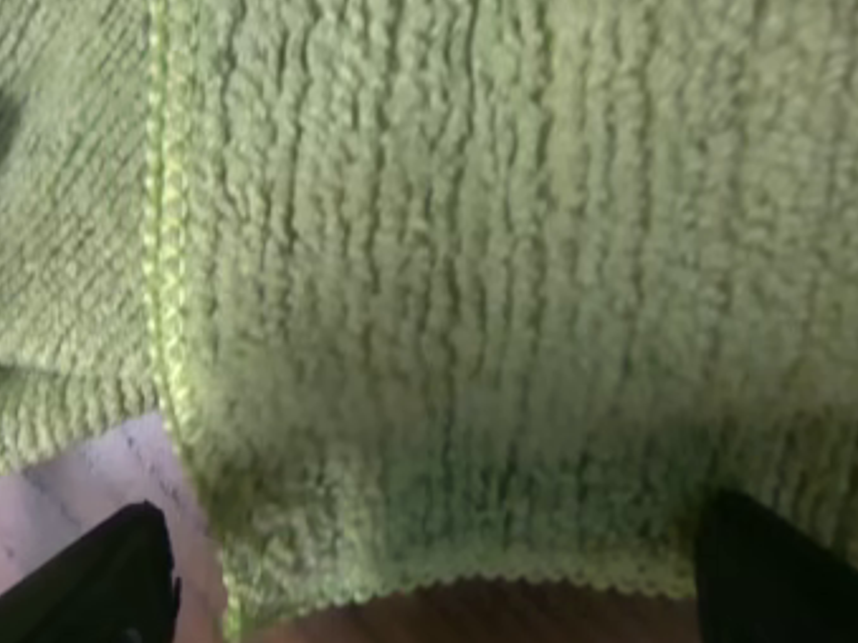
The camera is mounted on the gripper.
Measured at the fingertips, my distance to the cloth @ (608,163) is 5 cm.
